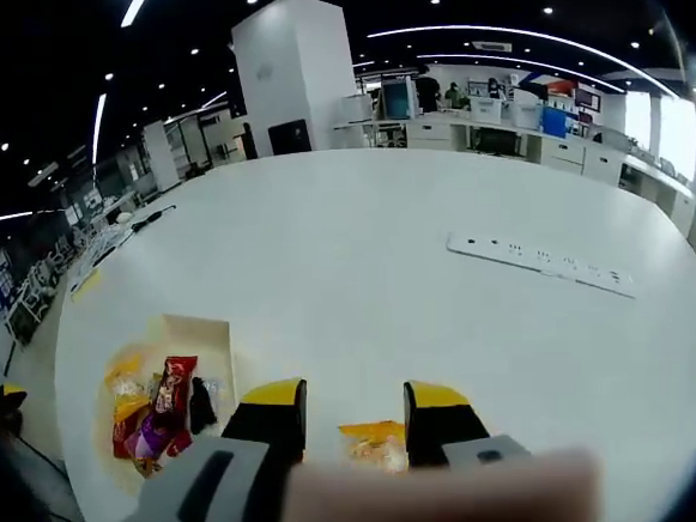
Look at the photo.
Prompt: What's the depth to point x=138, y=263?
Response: roughly 456 millimetres

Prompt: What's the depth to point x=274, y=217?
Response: roughly 478 millimetres

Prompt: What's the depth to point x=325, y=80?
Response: roughly 2329 millimetres

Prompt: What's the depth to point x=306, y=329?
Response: roughly 234 millimetres

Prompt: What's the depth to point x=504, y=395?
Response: roughly 142 millimetres

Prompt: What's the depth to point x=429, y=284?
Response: roughly 258 millimetres

